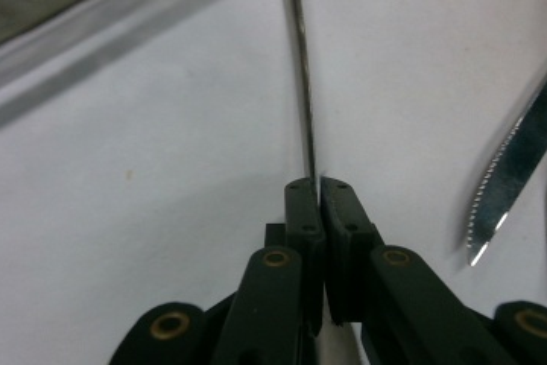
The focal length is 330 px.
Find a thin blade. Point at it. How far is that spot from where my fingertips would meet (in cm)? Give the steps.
Where the fingertips would meet: pixel (318, 201), depth: about 11.2 cm
Thin blade: pixel (515, 160), depth: about 12.7 cm
Forward = object depth - fingertip depth = 12.7 - 11.2 = 1.5 cm
Right of the fingertips: about 7.9 cm
Down from the fingertips: about -1.5 cm
Straight-line distance = sqrt(forward^2 + right^2 + down^2) = sqrt(1.5^2 + 7.9^2 + (-1.5)^2) = 8.2 cm
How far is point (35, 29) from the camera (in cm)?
11.8
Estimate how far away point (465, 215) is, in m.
0.125
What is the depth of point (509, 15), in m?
0.137
